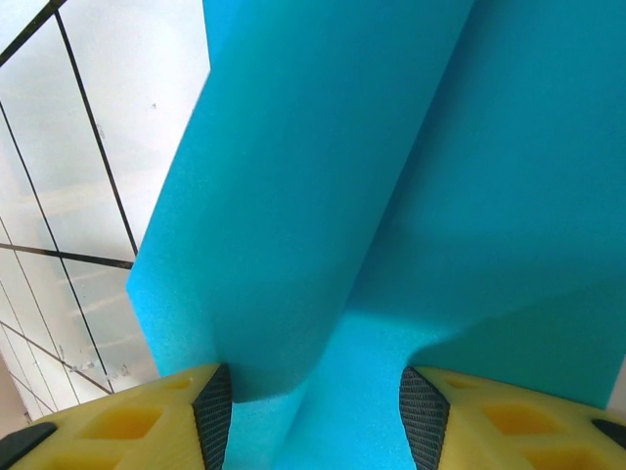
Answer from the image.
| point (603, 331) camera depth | 62 millimetres. |
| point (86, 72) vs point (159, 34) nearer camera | Point (159, 34). |
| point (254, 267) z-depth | 83 millimetres. |
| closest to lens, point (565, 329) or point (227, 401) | Point (565, 329). |
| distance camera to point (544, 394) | 71 millimetres. |
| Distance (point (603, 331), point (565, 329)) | 5 millimetres. |
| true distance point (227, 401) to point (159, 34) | 99 millimetres. |
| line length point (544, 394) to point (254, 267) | 61 millimetres. |
